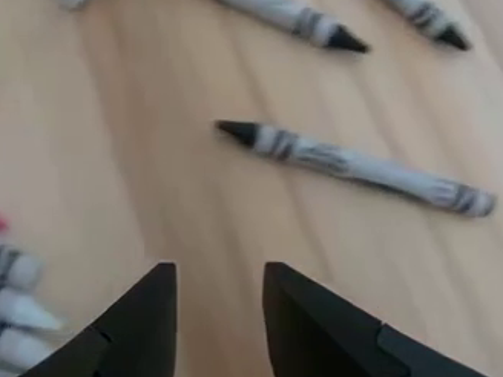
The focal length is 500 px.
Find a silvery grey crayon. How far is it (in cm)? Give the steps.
Position in the image: (278, 144)
Edge pixels: (217, 126), (495, 208)
Apparent size = sqrt((495 - 217)**2 + (208 - 126)**2) = 290 px
True size ~ 9.4 cm
Depth = focal length * true size / apparent size = 500 * 9.4 / 290 = 16.2 cm
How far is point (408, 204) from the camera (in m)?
0.159
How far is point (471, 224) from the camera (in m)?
0.160
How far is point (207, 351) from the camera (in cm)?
13.9
